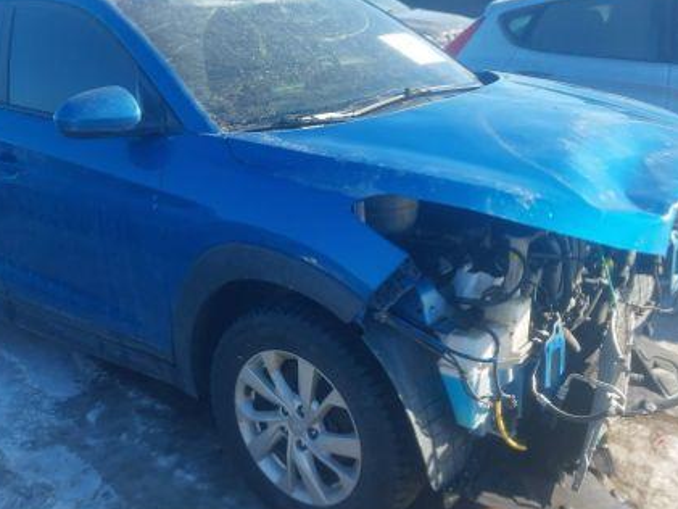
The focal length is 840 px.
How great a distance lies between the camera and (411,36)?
4028mm

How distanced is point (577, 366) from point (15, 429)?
238 cm

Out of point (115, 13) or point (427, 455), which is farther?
point (115, 13)

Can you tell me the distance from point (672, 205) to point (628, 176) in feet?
0.55

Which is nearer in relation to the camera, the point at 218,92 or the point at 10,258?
the point at 218,92

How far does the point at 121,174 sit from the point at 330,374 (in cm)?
112

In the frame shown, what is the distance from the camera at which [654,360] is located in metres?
3.32

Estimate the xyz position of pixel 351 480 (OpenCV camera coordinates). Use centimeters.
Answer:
(4, 73, 271)

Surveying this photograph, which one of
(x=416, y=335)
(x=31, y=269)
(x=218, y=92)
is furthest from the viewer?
(x=31, y=269)

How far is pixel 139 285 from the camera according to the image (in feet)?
10.3

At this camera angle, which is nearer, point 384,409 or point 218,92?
point 384,409

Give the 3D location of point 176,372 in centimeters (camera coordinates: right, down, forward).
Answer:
(-62, 45, 318)

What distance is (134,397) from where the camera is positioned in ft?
12.7

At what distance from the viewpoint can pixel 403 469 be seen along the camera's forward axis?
258cm

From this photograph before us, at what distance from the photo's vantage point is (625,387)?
9.11 feet

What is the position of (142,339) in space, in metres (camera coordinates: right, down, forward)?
(-0.77, 0.33, 3.25)

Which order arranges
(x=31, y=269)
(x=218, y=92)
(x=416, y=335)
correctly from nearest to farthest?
(x=416, y=335) → (x=218, y=92) → (x=31, y=269)

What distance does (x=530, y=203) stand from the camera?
7.81 feet

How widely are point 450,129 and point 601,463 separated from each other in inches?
48.3

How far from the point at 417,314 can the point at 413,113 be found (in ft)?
3.04

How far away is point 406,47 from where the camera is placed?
385 centimetres

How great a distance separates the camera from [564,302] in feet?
8.95

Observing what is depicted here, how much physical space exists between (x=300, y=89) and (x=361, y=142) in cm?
59
